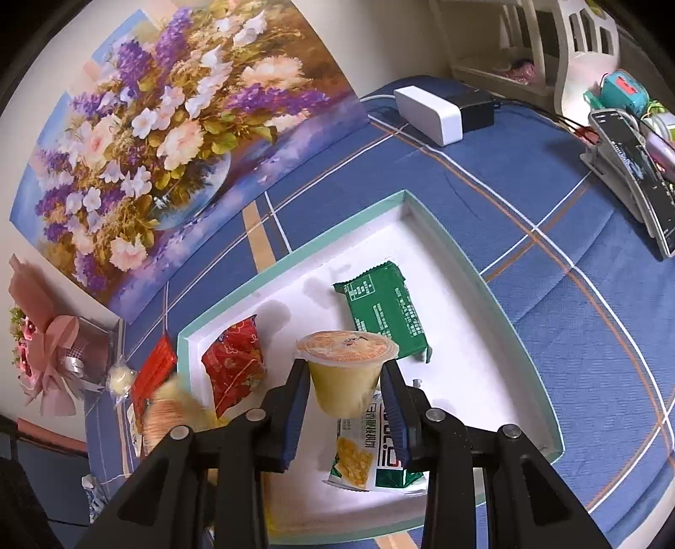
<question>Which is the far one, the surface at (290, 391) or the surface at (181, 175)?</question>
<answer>Probably the surface at (181, 175).</answer>
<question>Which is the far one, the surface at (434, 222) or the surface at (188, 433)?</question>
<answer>Probably the surface at (434, 222).</answer>
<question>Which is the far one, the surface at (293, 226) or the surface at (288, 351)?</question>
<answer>Probably the surface at (293, 226).</answer>
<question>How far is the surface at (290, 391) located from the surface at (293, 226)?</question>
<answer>I get 23 centimeters.</answer>
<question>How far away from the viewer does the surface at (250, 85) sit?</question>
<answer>Its depth is about 24 centimeters.</answer>
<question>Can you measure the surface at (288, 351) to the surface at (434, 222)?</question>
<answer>About 16 centimeters, straight-line.</answer>
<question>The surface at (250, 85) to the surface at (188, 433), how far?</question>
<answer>The distance is about 37 centimeters.</answer>
